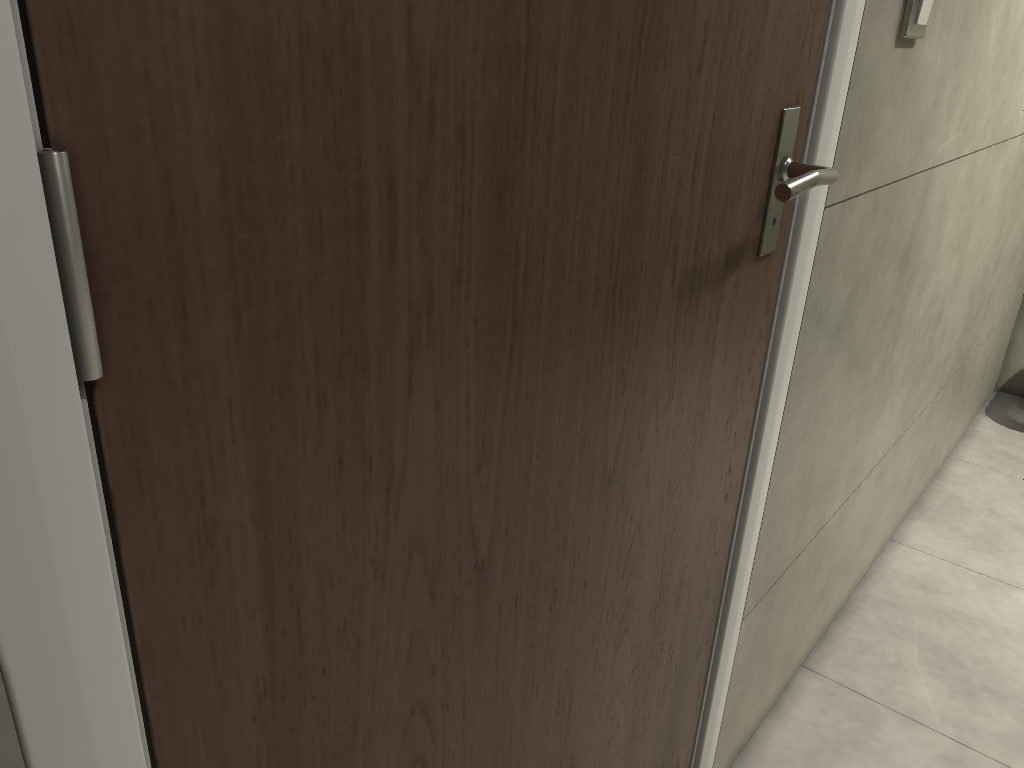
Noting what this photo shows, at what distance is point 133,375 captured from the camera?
0.357 m

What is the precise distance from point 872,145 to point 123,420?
3.166ft

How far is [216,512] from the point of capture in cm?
41.4

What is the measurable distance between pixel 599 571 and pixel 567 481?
0.148 meters

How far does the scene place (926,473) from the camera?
2257mm

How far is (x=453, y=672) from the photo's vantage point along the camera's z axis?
63.8 cm

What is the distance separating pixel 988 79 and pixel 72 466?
1.600 metres

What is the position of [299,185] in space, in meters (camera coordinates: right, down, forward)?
(-0.102, -0.095, 0.396)

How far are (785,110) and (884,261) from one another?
0.523 m

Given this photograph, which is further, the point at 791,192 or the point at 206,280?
the point at 791,192

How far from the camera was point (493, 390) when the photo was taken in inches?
22.49

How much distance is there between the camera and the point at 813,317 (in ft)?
3.429

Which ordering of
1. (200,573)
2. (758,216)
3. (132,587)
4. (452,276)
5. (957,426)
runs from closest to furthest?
1. (132,587)
2. (200,573)
3. (452,276)
4. (758,216)
5. (957,426)

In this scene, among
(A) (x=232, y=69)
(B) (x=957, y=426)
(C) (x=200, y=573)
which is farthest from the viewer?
(B) (x=957, y=426)

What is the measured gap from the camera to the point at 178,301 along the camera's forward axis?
1.194 feet

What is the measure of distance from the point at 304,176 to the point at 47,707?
0.261 meters

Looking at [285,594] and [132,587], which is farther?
[285,594]

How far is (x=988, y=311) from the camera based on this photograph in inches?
90.25

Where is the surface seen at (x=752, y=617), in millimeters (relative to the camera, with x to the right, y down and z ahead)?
(360, 350, 1239)

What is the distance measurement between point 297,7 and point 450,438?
0.278 metres

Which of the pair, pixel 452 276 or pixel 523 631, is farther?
pixel 523 631

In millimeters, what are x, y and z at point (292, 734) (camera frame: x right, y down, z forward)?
(-135, 216, 509)

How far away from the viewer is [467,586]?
618mm
